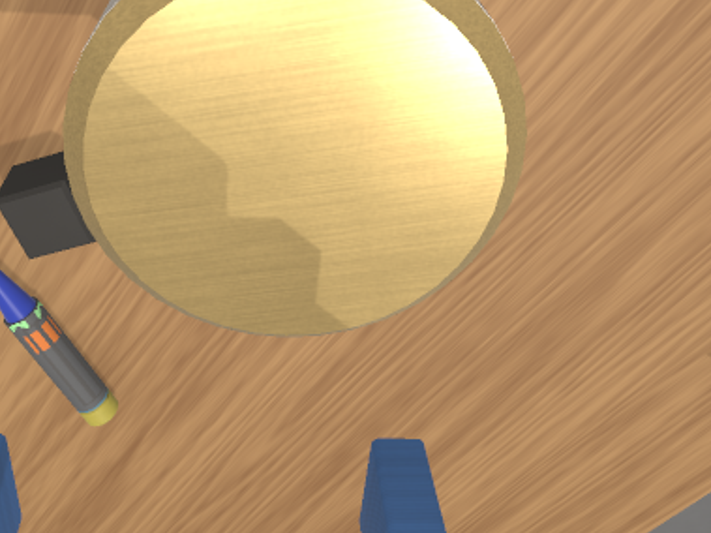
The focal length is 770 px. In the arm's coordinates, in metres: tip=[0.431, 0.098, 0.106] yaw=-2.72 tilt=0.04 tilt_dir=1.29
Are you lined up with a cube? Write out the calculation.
Cube: pixel (42, 207)
Spot straight below the gripper: (226, 136)
Offset right in the picture ~ -0.054 m
Offset up in the picture ~ -0.014 m
Picture right, in the arm's axes = (cos(yaw), sin(yaw)) = (cos(-2.72), sin(-2.72)) = (-0.912, -0.409)
Picture up, in the arm's axes = (-sin(yaw), cos(yaw)) = (0.409, -0.912)
Move = offset right * picture right + offset up * picture up = -0.054 * (-0.912, -0.409) + (-0.014) * (0.409, -0.912) = (0.044, 0.035) m
Target = tip + move = (0.431, 0.098) + (0.044, 0.035) = (0.475, 0.133) m
Distance to move = sqrt(0.044**2 + 0.035**2) = 0.056 m
Lined up (within 0.02 m)? 0.056 >= 0.02, so no
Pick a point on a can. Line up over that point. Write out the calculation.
Can: pixel (293, 98)
Spot straight below the gripper: (226, 136)
Offset right in the picture ~ 0.014 m
Offset up in the picture ~ 0.064 m
Picture right, in the arm's axes = (cos(yaw), sin(yaw)) = (cos(-2.72), sin(-2.72)) = (-0.912, -0.409)
Picture up, in the arm's axes = (-sin(yaw), cos(yaw)) = (0.409, -0.912)
Move = offset right * picture right + offset up * picture up = 0.014 * (-0.912, -0.409) + 0.064 * (0.409, -0.912) = (0.013, -0.064) m
Target = tip + move = (0.431, 0.098) + (0.013, -0.064) = (0.444, 0.034) m
Distance to move = sqrt(0.013**2 + (-0.064)**2) = 0.065 m
Already lined up (within 0.02 m)? 0.065 >= 0.02, so no
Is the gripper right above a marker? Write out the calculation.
Marker: pixel (47, 344)
Spot straight below the gripper: (226, 136)
Offset right in the picture ~ -0.063 m
Offset up in the picture ~ -0.078 m
Picture right, in the arm's axes = (cos(yaw), sin(yaw)) = (cos(-2.72), sin(-2.72)) = (-0.912, -0.409)
Picture up, in the arm's axes = (-sin(yaw), cos(yaw)) = (0.409, -0.912)
Move = offset right * picture right + offset up * picture up = -0.063 * (-0.912, -0.409) + (-0.078) * (0.409, -0.912) = (0.026, 0.097) m
Target = tip + move = (0.431, 0.098) + (0.026, 0.097) = (0.457, 0.195) m
Distance to move = sqrt(0.026**2 + 0.097**2) = 0.100 m
Lined up (within 0.02 m)? 0.100 >= 0.02, so no
